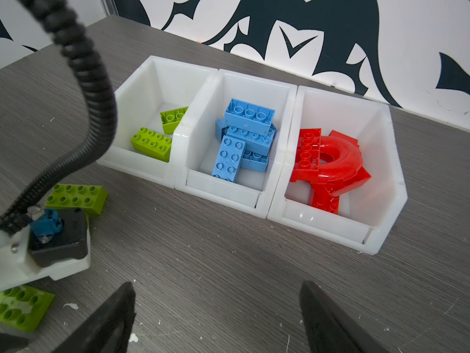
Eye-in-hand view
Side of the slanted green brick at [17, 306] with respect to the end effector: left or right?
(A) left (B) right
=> A
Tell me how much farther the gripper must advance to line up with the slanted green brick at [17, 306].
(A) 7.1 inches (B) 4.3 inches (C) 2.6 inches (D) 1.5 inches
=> C
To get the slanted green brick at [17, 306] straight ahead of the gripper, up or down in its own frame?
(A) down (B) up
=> A
